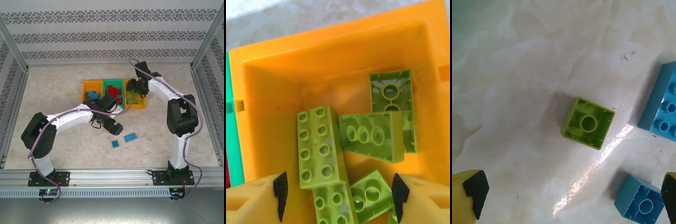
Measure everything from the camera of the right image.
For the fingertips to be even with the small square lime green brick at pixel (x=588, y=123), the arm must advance 5.8 cm.
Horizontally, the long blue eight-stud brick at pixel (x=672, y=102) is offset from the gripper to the right.
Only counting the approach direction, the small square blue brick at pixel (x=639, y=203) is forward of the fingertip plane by 3.5 cm.
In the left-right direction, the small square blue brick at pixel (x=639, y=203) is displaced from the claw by 5.5 cm right.
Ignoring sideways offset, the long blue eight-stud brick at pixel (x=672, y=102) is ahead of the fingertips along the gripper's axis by 7.4 cm.
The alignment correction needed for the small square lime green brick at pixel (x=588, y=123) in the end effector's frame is 1.1 cm right and 0.1 cm up.
